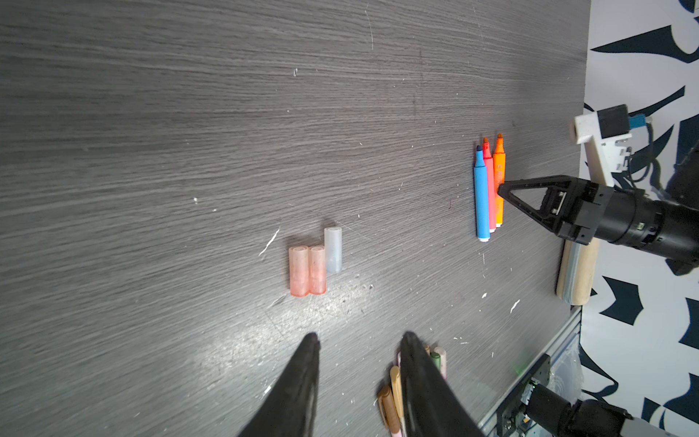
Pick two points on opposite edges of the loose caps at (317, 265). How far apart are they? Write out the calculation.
Real span ≈ 3.9 cm
Edge pixels: (317, 245), (318, 294)
Span in the image = √((318 - 317)² + (294 - 245)²) = 49 px
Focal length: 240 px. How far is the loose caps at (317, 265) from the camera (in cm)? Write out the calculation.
Depth = focal length × real span / span in the image = 240 × 3.9 / 49 = 19.1 cm
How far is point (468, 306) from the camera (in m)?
0.36
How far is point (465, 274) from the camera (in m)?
0.34
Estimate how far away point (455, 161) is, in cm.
30.5
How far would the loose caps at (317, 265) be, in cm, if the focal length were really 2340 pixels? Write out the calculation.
Depth = focal length × real span / span in the image = 2340 × 3.9 / 49 = 186.2 cm
